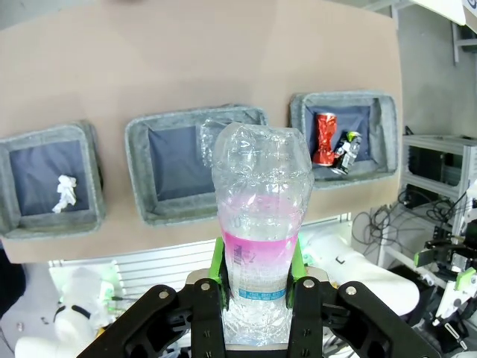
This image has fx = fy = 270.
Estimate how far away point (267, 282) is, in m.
0.118
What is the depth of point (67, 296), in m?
0.603
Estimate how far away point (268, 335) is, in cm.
13.6
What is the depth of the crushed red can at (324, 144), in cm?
65.4
